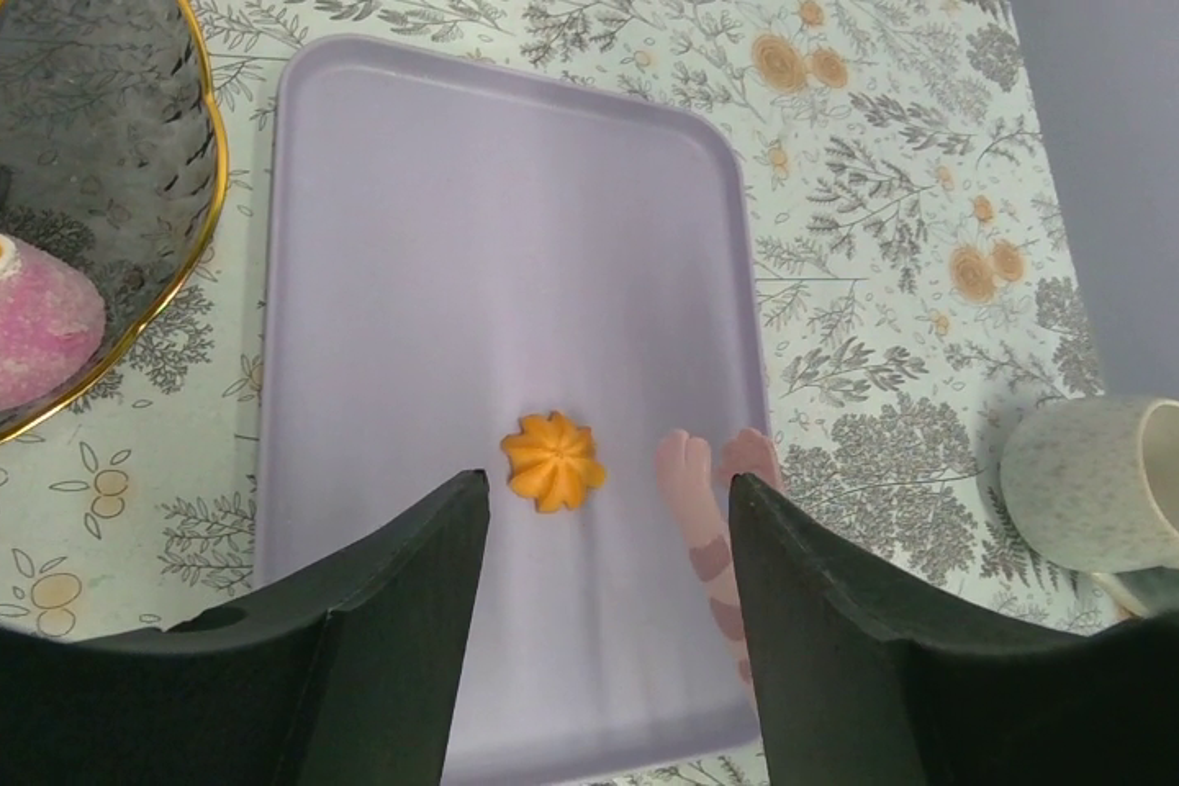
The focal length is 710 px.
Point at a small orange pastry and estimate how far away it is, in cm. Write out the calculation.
Position in the image: (557, 470)
Edges: (544, 417), (563, 506)
Apparent size = √((563 - 544)² + (506 - 417)²) = 91 px
Real size ≈ 3.9 cm
Depth = focal length · real size / apparent size = 710 · 3.9 / 91 = 30.4 cm
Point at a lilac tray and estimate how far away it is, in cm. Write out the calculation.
Position in the image: (513, 257)
Edges: (264, 405), (765, 421)
Apparent size = √((765 - 264)² + (421 - 405)²) = 501 px
Real size ≈ 22.3 cm
Depth = focal length · real size / apparent size = 710 · 22.3 / 501 = 31.6 cm
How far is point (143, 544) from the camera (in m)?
0.238
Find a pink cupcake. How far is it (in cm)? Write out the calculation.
Position in the image: (12, 307)
Edges: (13, 239), (13, 406)
Apparent size = 406 - 239 = 167 px
Real size ≈ 5.0 cm
Depth = focal length · real size / apparent size = 710 · 5.0 / 167 = 21.3 cm
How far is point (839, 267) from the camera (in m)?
0.403
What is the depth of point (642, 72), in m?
0.375
